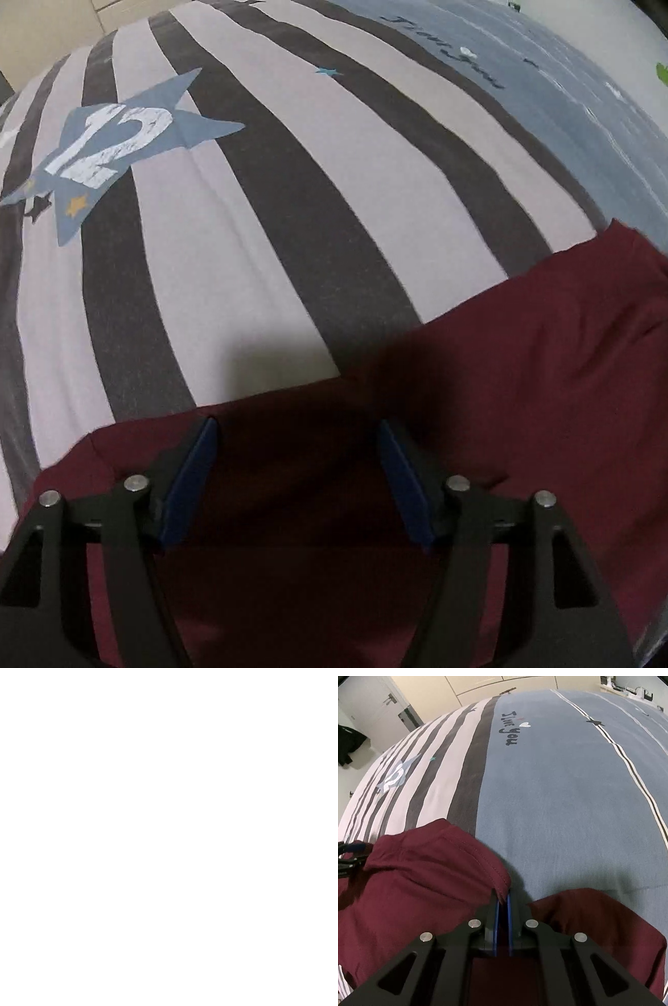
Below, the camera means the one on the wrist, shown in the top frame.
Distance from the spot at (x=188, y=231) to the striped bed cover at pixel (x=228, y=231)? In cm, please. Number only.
2.6
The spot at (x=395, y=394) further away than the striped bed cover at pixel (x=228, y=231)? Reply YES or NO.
NO
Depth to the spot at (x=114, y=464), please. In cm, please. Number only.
11.1
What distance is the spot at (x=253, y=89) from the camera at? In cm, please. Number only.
21.1
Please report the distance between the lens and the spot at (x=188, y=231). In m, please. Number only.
0.166
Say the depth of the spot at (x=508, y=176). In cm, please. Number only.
20.0
